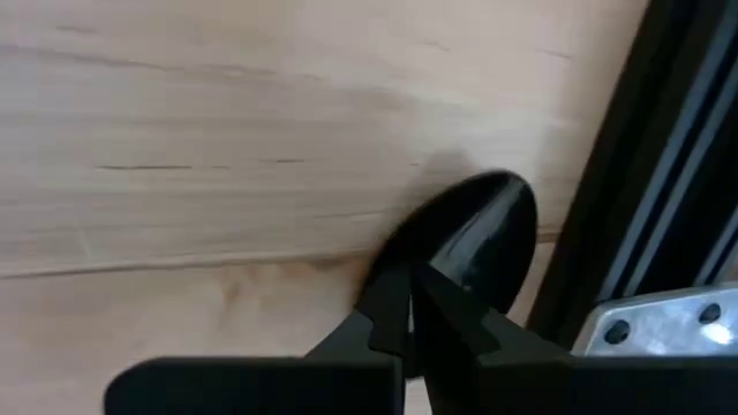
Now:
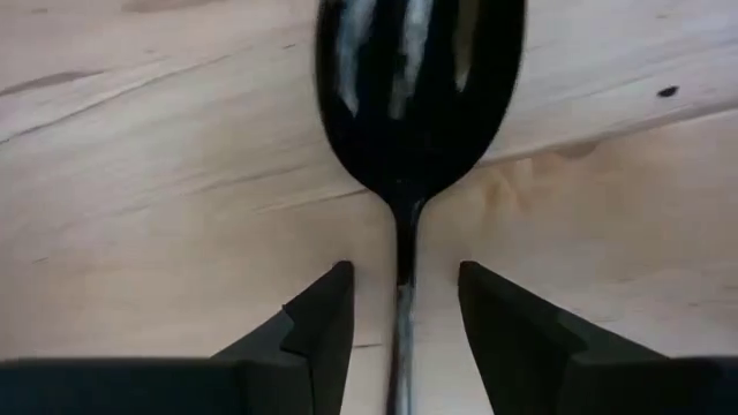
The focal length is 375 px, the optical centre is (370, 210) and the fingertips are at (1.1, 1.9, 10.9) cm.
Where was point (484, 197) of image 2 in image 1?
[224, 294]
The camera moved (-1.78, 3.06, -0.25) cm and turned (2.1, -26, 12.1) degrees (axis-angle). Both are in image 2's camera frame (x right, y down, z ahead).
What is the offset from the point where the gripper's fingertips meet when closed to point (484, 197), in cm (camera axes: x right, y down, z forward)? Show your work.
Match in image 1: (224, 294)
Lens distortion: small
With the camera's turn undone = (224, 294) rotated by (-2.1, 26, -12.1) degrees = (420, 313)
Shift in y = 313 - 197 = 116 px
Pixels from centre = 313 - 210 = 103 px
Depth = (focal length × move down - pixels from centre × move ahead) / shift = (375 × 3.06 - 103 × (-0.25)) / 116 = (1147.5 - (-25.75)) / 116 = 1173.25 / 116 = 10.1 cm
Right of the camera = (x - centre x) × depth / focal length = (484 - 370) × 10.1 / 375 = 3.1 cm
Down from the camera = (y - centre y) × depth / focal length = (197 - 210) × 10.1 / 375 = -0.4 cm
Offset = (right, down, depth) - fingertips = (3.1, -0.4, 10.1) - (1.1, 1.9, 10.9) = (2.0, -2.3, -0.8) cm
Between the fingers? no
